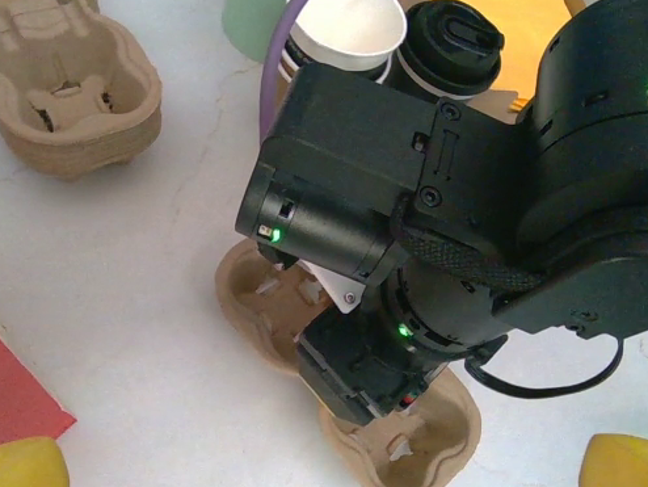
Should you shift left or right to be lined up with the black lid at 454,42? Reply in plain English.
To line up with the black lid at 454,42, the gripper must shift right.
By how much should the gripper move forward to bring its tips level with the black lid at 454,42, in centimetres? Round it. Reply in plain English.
Depth-wise, along the approach, the black lid at 454,42 lies in front of the fingers by 36 centimetres.
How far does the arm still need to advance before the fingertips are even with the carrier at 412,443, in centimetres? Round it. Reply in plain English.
The forward offset of the carrier at 412,443 from the gripper's fingertips along the gripper's pointing direction is 22 centimetres.
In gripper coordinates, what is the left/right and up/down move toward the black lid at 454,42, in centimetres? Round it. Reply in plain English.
Aligning the claw with the black lid at 454,42 in the gripper frame takes 10 centimetres right and 6 centimetres up.
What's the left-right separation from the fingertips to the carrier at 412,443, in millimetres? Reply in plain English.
The side-to-side move that centers the gripper on the carrier at 412,443 is 70 millimetres right.
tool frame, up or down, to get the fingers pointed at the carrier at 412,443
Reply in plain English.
In the gripper's frame, the vertical direction toward the carrier at 412,443 is down.
